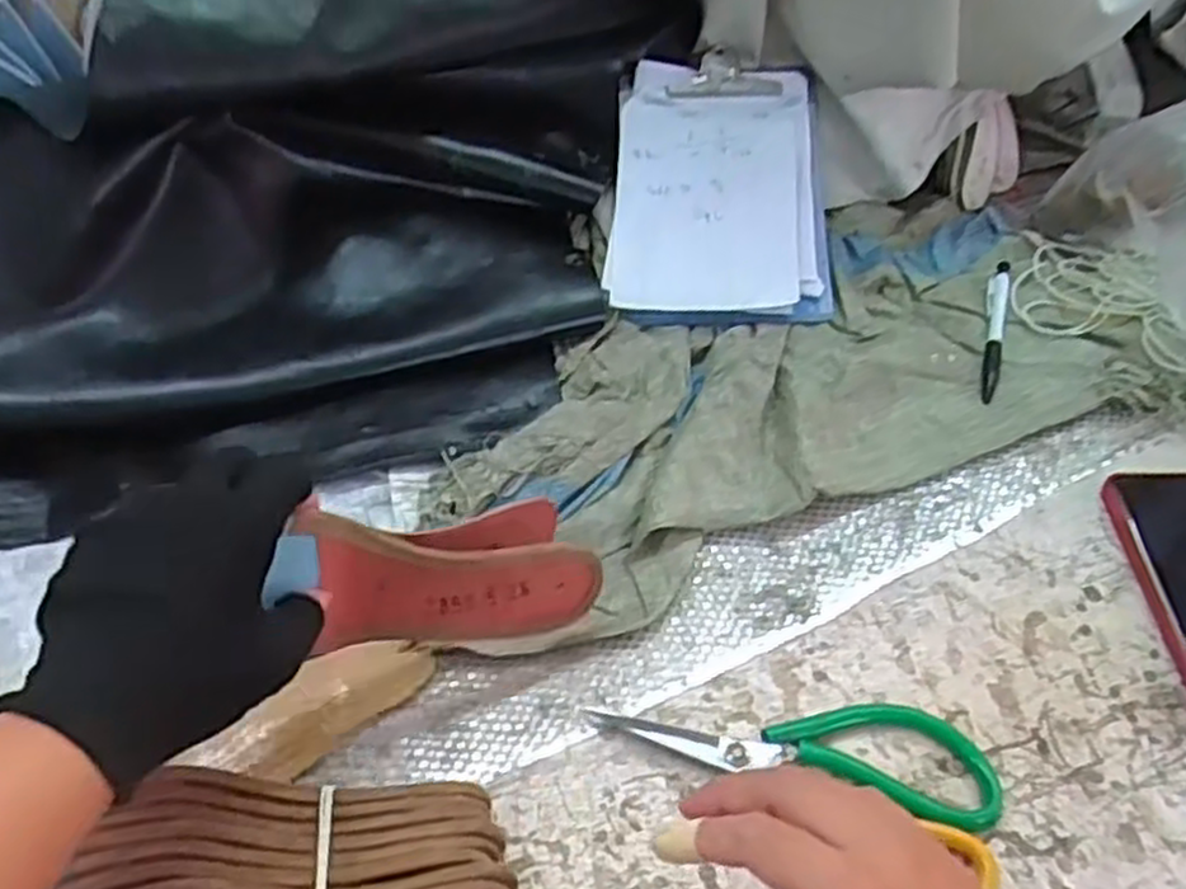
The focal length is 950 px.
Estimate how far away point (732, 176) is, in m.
0.69
